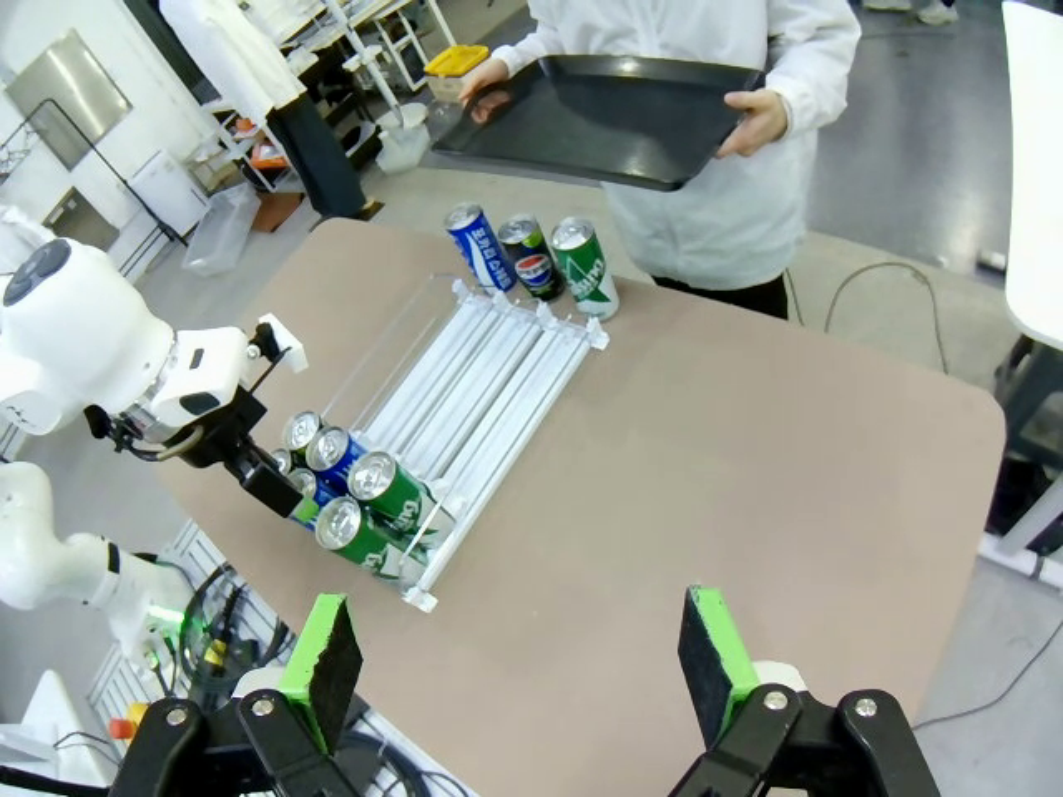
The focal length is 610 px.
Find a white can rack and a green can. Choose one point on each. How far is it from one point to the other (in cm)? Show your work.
White can rack: pixel (470, 366), depth ≈ 76.5 cm
Green can: pixel (377, 480), depth ≈ 54.3 cm
Gap in the image plane ≈ 13.7 cm
Depth gap = 76.5 - 54.3 = 22.2 cm
Distance = √(gap in the image plane² + depth gap²) = √(13.7² + 22.2²) = 26.1 cm
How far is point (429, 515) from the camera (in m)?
0.60
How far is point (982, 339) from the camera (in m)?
1.41
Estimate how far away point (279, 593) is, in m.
0.69
